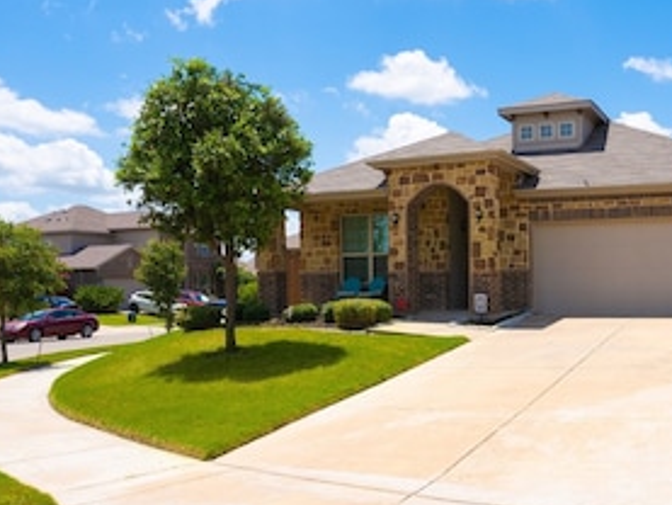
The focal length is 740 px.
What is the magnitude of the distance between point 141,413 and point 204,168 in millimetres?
4869

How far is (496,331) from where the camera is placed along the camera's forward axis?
16.7 m

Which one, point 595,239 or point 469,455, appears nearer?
point 469,455

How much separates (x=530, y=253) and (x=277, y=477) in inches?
545

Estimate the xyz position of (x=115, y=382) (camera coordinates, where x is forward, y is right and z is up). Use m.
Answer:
(14.59, -3.96, -2.45)

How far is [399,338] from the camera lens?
15492mm

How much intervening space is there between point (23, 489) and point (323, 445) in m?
3.02

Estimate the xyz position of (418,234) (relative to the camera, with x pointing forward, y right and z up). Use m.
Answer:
(21.70, 2.49, 0.51)

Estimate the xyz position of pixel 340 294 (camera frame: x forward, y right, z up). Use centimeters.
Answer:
(2263, 25, -131)

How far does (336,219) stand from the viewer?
23.2 metres

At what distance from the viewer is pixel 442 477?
6879 millimetres

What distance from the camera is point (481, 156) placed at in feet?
62.2

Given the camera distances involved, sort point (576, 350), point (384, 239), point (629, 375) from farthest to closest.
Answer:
point (384, 239), point (576, 350), point (629, 375)

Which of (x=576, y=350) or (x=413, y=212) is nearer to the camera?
(x=576, y=350)

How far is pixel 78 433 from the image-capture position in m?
11.2

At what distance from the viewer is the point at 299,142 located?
15.2 meters

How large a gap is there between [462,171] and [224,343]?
757cm

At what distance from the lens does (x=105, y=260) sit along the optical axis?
186ft

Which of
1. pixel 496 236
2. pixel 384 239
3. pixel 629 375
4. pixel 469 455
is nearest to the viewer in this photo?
pixel 469 455

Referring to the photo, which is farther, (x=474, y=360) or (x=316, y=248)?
(x=316, y=248)

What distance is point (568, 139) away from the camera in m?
22.8

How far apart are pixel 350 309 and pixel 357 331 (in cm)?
58

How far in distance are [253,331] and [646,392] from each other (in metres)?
10.8
